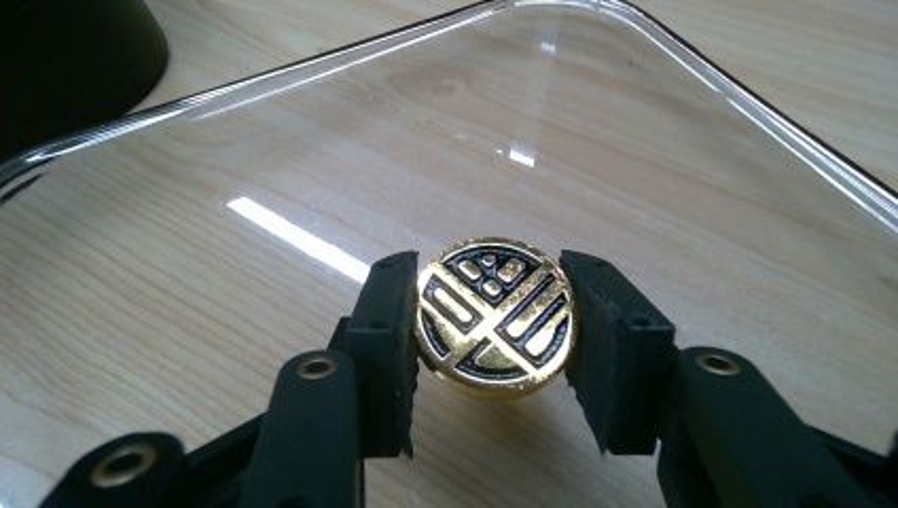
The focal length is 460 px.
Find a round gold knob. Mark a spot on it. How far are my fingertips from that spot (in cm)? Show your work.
Where the fingertips would meet: at (484, 280), depth ≈ 11.2 cm
Round gold knob: at (492, 318), depth ≈ 8.7 cm
Forward = object depth - fingertip depth = 8.7 - 11.2 = -2.5 cm
Right of the fingertips ≈ -0.1 cm
Down from the fingertips ≈ 0.6 cm
Straight-line distance = sqrt(forward^2 + right^2 + down^2) = sqrt((-2.5)^2 + (-0.1)^2 + 0.6^2) = 2.6 cm
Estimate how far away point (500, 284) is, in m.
0.090
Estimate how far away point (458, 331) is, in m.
0.086
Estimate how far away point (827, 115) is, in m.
0.174
